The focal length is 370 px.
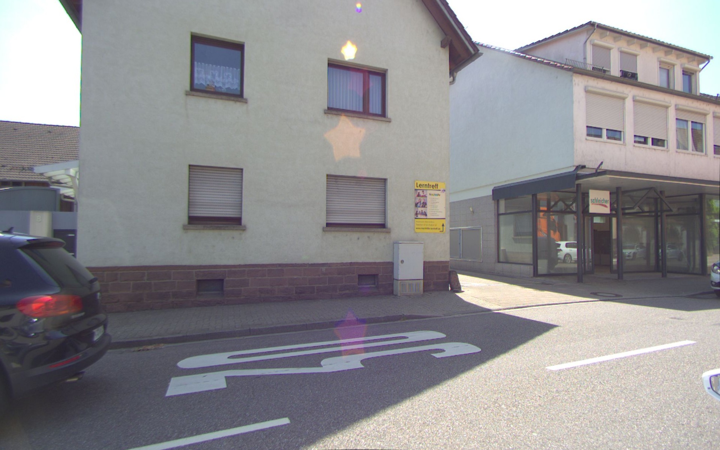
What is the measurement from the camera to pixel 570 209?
14.9 meters

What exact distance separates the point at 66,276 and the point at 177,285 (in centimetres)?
527

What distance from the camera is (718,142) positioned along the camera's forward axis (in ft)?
50.3

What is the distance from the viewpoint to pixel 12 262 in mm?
2950

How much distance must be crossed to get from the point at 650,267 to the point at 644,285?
6068 millimetres

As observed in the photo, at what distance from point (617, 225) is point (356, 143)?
10.3 m

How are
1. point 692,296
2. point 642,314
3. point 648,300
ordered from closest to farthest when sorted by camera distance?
point 642,314 < point 648,300 < point 692,296

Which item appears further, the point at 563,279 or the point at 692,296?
the point at 563,279

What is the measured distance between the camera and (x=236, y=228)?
864 centimetres

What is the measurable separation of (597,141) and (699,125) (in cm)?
595

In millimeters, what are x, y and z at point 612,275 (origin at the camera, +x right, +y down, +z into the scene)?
(9174, 1696, 13562)

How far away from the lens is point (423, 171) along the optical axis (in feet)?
34.4

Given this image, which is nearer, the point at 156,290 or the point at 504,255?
the point at 156,290

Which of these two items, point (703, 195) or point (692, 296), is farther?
point (703, 195)

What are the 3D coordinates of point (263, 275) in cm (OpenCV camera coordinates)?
(-237, 111, 884)

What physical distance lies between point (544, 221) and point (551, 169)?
226 cm

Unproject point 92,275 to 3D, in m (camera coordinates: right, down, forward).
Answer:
(-2.39, 0.40, 3.27)

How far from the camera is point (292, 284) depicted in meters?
9.06

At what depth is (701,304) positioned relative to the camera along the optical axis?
27.5 feet

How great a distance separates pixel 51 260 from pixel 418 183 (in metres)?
8.53

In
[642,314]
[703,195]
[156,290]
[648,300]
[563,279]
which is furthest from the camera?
[703,195]

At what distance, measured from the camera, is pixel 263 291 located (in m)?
8.80

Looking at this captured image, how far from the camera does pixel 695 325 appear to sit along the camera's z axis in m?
6.26
